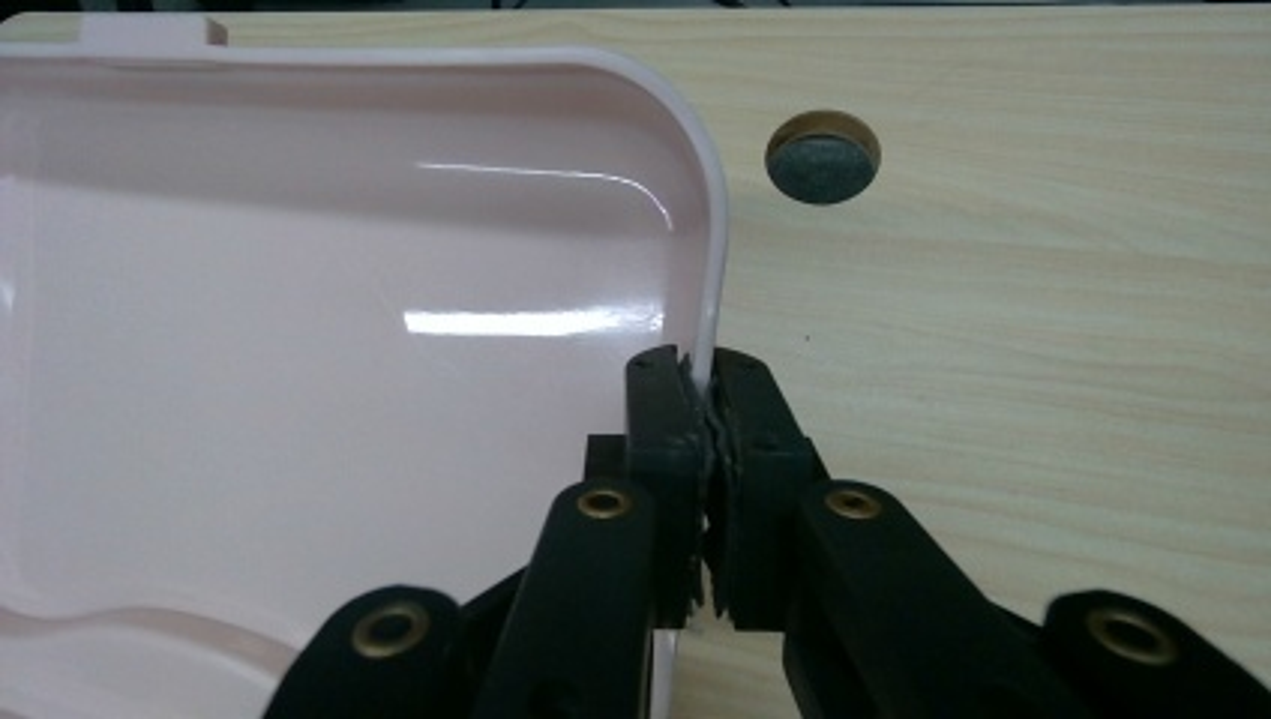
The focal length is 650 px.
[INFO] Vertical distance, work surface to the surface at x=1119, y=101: 0 millimetres.
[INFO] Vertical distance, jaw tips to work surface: 148 millimetres.
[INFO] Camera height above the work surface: 257 millimetres.
